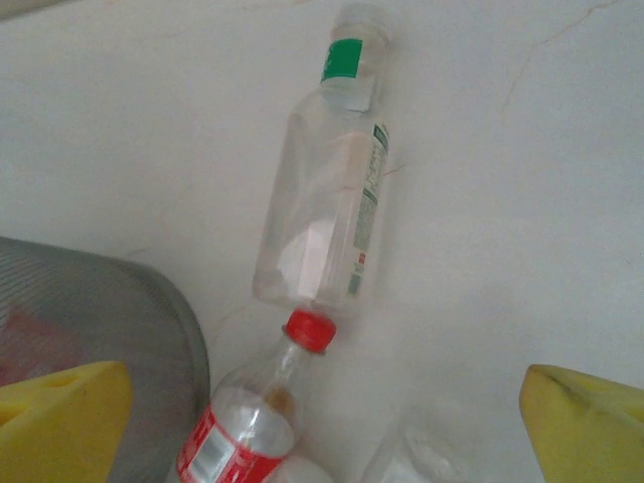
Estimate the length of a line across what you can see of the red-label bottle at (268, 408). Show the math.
Actual size ≈ 5.6 cm
Edge pixels: (221, 381), (296, 424)
Apparent size = √((296 - 221)² + (424 - 381)²) = 86 px
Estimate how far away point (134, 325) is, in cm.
26.4
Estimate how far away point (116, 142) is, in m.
0.389
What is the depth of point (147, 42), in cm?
39.3
